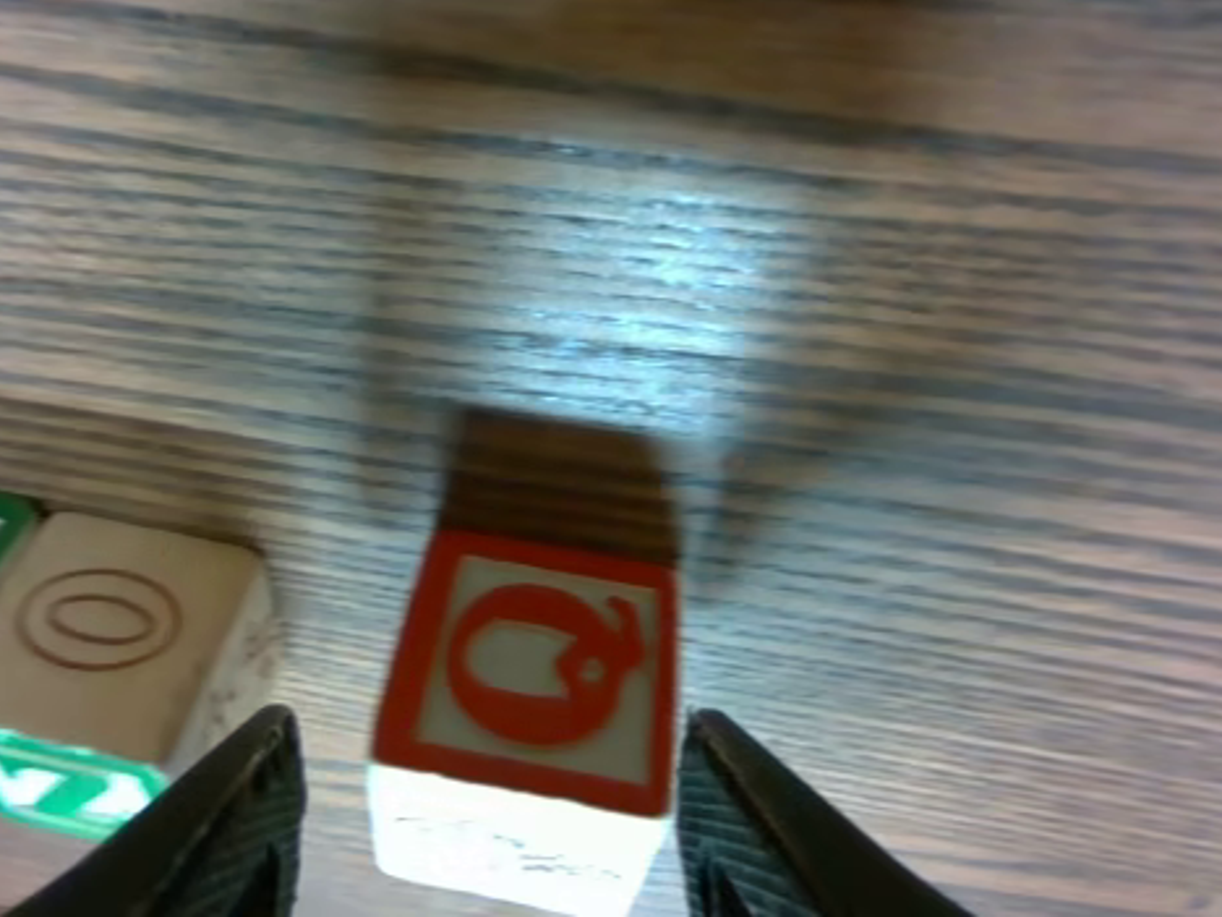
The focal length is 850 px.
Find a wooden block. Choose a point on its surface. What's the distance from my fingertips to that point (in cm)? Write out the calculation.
Where the fingertips would meet: pixel (483, 754), depth ≈ 9.5 cm
Wooden block: pixel (520, 782), depth ≈ 8.1 cm
Ahead = object depth − fingertip depth = 8.1 − 9.5 = -1.4 cm
Right of the fingertips ≈ 0.4 cm
Down from the fingertips ≈ -0.3 cm
Straight-line distance = √(ahead² + right² + down²) = √((-1.4)² + 0.4² + (-0.3)²) = 1.5 cm
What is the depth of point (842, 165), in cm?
6.2
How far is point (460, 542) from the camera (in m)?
0.10
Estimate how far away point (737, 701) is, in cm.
11.5
